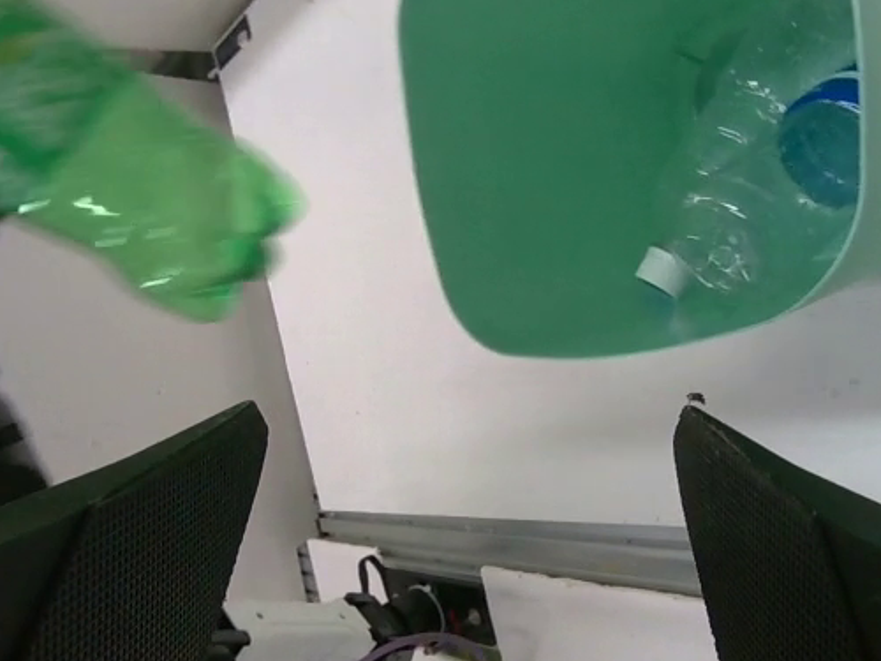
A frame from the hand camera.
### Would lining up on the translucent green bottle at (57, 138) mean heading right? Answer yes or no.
No.

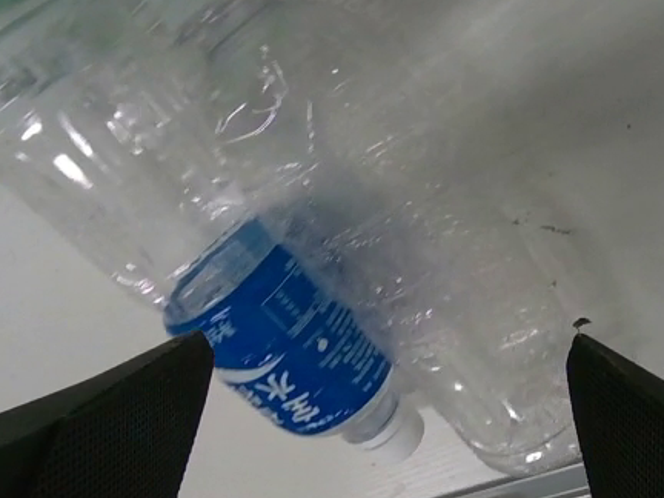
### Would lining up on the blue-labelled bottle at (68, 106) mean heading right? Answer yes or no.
No.

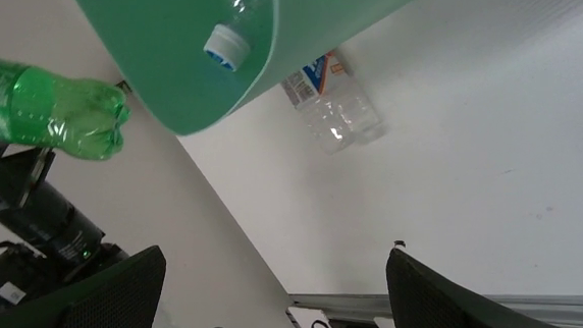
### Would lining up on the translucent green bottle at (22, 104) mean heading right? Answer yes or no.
No.

